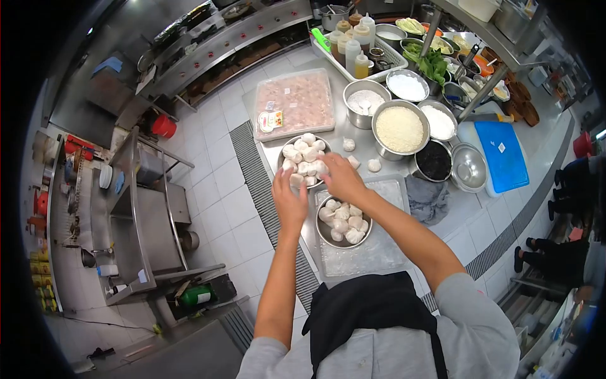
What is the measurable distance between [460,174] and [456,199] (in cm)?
8.6

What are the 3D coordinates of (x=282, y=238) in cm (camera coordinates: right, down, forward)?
(-8.1, 8.6, 42.8)

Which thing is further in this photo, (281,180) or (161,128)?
(161,128)

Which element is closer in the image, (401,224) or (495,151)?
(401,224)

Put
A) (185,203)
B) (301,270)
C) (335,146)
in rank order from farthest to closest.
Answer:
(185,203) → (301,270) → (335,146)

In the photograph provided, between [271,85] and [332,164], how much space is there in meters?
0.468

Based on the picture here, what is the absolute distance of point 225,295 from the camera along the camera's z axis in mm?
1267

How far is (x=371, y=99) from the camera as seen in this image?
575 millimetres

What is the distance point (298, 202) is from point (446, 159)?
447mm

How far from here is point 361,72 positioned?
1.846 feet

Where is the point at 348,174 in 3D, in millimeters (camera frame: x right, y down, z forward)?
(70, -60, 435)

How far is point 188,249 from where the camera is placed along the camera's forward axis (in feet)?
4.422

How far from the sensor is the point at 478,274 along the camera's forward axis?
754mm

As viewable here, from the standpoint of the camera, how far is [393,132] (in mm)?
484

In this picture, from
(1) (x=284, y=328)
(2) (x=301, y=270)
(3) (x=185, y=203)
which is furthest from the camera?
(3) (x=185, y=203)

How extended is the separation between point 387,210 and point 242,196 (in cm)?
129.4

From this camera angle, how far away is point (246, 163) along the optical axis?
4.842 ft

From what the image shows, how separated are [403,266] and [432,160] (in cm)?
34.8

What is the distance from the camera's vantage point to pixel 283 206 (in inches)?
17.40

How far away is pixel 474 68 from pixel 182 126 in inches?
98.35

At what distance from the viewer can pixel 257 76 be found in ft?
5.001

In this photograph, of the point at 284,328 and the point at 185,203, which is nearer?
the point at 284,328

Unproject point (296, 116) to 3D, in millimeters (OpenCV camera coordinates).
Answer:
(-76, -290, 625)
